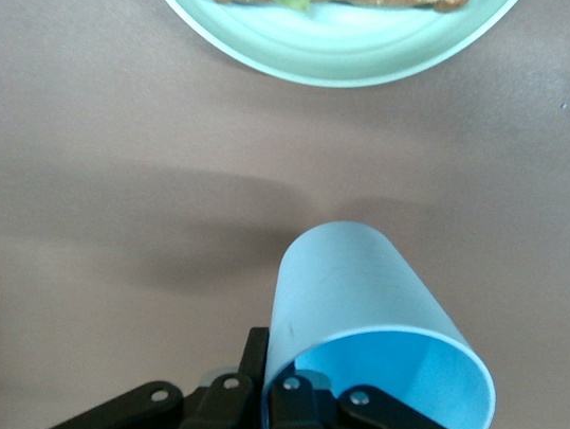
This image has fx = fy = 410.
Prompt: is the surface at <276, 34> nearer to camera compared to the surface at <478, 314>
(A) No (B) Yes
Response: (B)

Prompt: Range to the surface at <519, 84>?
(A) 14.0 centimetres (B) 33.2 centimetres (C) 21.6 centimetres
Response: (C)

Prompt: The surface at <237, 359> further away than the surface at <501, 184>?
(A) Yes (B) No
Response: (A)

